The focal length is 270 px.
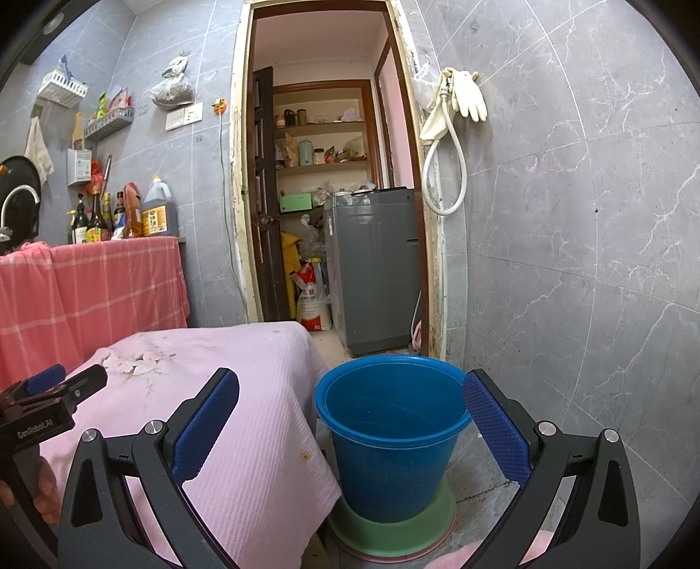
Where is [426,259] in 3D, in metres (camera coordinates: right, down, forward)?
(0.313, -0.127, 1.030)

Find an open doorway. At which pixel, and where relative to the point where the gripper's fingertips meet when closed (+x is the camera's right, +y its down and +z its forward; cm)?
[333, 175], offset (-12.0, -101.6, 199.7)

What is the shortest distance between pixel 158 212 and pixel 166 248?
0.17 metres

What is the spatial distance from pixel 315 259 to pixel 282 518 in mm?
1816

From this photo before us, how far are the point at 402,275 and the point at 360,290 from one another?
9.22 inches

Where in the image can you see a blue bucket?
(390, 438)

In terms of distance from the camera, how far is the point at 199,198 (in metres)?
0.84

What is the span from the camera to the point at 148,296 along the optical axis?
24.39 inches

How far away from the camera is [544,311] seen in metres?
0.56

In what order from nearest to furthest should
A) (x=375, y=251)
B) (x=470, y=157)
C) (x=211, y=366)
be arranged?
(x=211, y=366)
(x=470, y=157)
(x=375, y=251)

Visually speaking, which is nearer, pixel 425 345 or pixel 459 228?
pixel 459 228

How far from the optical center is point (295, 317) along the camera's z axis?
1.92 metres

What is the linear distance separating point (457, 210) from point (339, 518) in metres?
1.03

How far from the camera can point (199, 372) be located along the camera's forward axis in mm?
327

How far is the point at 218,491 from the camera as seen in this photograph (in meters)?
0.16

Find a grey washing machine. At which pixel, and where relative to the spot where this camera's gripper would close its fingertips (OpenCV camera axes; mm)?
[376,267], offset (147, -157, 1211)

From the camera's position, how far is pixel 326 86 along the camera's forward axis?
72.21 inches

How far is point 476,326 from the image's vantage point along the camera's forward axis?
93.9 centimetres

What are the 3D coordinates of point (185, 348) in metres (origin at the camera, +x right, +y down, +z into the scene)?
(-0.304, 0.106, 0.433)

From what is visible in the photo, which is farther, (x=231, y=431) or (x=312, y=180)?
(x=312, y=180)
